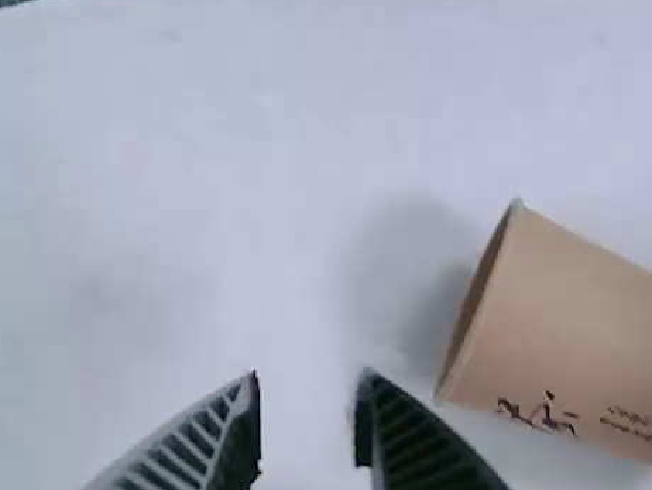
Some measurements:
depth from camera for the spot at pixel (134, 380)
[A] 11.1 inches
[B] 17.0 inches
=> [A]
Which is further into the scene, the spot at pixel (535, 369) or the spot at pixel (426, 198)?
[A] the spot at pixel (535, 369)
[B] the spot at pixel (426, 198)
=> [B]
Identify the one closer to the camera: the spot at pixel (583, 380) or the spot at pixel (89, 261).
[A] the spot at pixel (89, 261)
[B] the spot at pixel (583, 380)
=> [B]
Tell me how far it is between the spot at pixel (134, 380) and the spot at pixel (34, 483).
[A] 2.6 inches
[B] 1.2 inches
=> [A]
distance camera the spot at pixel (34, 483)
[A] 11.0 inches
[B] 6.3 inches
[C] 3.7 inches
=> [A]
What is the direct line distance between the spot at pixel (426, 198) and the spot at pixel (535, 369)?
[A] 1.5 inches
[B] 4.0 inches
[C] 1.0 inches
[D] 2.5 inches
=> [B]
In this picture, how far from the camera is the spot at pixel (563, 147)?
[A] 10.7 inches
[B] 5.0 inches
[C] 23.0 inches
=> [A]
